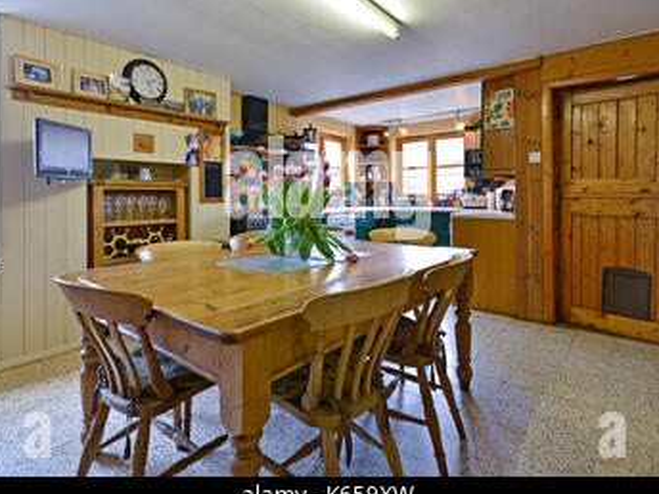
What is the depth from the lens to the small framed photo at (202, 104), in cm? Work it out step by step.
Opposite edges: (183, 102), (217, 102)
True size across the view ~ 33.0 cm
Apparent size = 217 - 183 = 34 px
Focal length ~ 370 px
Distance = focal length * true size / apparent size = 370 * 33.0 / 34 = 359.1 cm
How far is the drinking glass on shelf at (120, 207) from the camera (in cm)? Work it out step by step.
Opposite edges: (120, 193), (120, 221)
True size across the view ~ 24.3 cm
Apparent size = 221 - 193 = 28 px
Distance = focal length * true size / apparent size = 370 * 24.3 / 28 = 321.1 cm
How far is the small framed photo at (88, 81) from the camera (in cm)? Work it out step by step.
Opposite edges: (72, 80), (108, 88)
True size across the view ~ 29.8 cm
Apparent size = sqrt((108 - 72)**2 + (88 - 80)**2) = 37 px
Distance = focal length * true size / apparent size = 370 * 29.8 / 37 = 298.0 cm
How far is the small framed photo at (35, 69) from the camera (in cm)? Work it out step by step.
Opposite edges: (13, 68), (58, 74)
True size across the view ~ 32.1 cm
Apparent size = sqrt((58 - 13)**2 + (74 - 68)**2) = 45 px
Distance = focal length * true size / apparent size = 370 * 32.1 / 45 = 263.9 cm
